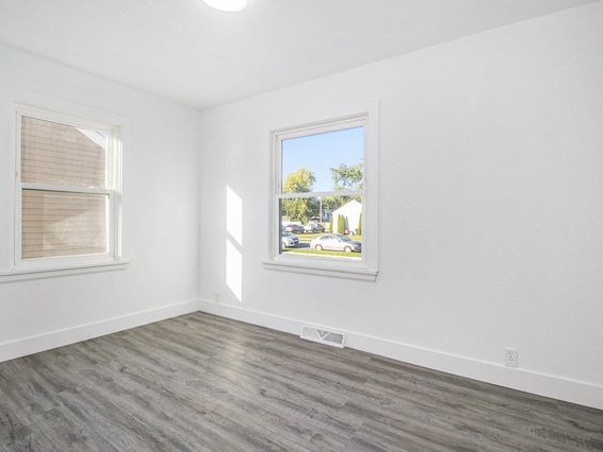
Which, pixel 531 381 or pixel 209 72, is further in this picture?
pixel 209 72

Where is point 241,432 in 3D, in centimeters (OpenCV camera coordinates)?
(-35, 120, 189)

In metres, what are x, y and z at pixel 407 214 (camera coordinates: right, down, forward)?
(0.93, -0.10, 2.88)

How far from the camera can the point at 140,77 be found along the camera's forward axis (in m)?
3.42

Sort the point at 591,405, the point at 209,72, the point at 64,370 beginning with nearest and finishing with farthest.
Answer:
the point at 591,405, the point at 64,370, the point at 209,72

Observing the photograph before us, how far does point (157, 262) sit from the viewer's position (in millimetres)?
3993

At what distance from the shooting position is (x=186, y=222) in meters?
4.32

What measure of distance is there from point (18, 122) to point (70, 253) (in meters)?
1.30

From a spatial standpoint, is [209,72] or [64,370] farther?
[209,72]

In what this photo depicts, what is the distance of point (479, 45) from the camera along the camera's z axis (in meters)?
2.56

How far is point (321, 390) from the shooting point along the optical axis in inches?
92.9

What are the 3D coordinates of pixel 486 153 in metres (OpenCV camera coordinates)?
(1.44, -0.57, 2.54)

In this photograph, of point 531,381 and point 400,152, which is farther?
point 400,152

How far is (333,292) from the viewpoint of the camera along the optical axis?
3.29 m

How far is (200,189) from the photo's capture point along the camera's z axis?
4.46 m

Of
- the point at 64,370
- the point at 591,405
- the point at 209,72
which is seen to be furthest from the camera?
the point at 209,72

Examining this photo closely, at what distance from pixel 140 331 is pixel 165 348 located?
67cm

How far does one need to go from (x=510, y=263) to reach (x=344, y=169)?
1.67 metres

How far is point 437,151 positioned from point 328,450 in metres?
2.31

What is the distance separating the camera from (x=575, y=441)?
1.84 meters

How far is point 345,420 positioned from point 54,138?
3.63 m

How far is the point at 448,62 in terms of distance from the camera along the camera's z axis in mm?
2688

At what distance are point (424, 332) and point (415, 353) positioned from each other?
204mm
